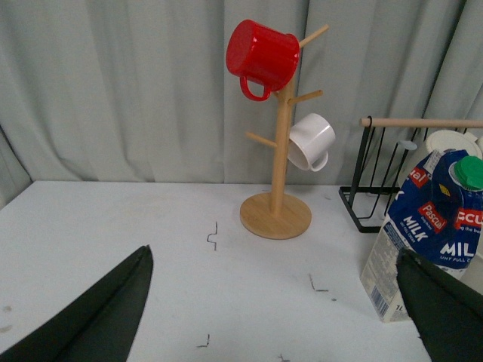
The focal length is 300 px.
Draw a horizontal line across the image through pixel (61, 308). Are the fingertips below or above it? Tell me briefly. In the image, the fingertips are above pixel (61, 308).
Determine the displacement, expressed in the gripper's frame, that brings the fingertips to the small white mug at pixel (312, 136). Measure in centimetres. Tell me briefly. Shift 10.2 centimetres right, 9.7 centimetres down and 36.4 centimetres forward.
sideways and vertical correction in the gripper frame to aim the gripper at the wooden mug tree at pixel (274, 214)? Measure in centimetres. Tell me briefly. Go 4.9 centimetres right and 23.8 centimetres down.
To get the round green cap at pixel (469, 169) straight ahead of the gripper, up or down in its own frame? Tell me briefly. You'd move down.
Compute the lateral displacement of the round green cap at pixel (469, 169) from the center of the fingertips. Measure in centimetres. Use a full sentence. The TCP must translate sideways to align with the round green cap at pixel (469, 169), by 20.1 centimetres right.
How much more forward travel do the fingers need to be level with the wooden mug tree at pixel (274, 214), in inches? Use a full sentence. The approach-axis offset between the TCP and the wooden mug tree at pixel (274, 214) is 13.9 inches.
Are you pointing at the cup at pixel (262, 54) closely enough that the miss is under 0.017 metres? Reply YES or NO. NO
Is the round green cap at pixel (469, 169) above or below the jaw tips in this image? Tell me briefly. The round green cap at pixel (469, 169) appears above the jaw tips in the image.
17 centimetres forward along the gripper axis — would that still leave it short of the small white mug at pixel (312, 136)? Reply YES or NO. YES
